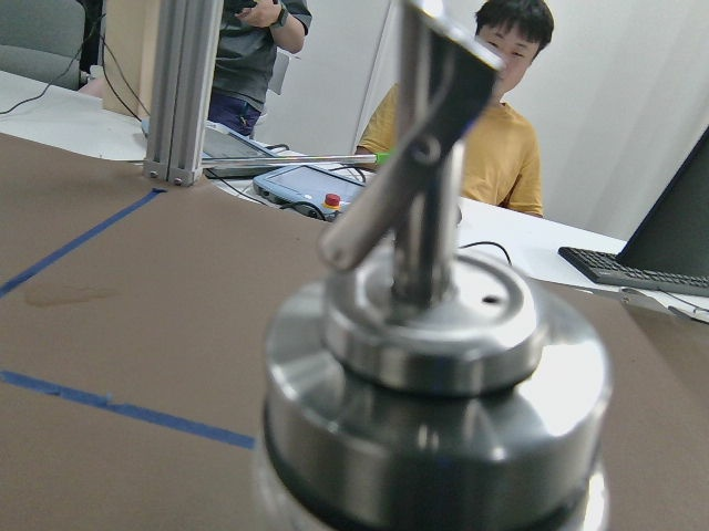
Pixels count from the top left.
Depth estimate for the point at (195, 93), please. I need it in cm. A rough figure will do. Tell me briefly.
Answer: The distance between the lens and the point at (195, 93) is 61cm.
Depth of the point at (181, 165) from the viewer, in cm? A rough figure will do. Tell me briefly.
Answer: The z-distance from the camera to the point at (181, 165) is 64cm.
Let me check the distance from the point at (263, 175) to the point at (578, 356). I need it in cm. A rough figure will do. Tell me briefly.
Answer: The Euclidean distance from the point at (263, 175) to the point at (578, 356) measures 95cm.
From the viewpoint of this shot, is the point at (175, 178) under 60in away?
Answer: Yep.
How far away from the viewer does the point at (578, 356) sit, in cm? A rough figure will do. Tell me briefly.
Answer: Looking through the camera, the point at (578, 356) is about 13cm away.
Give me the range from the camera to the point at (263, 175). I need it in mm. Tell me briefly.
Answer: From the viewpoint of this photo, the point at (263, 175) is 1025mm away.
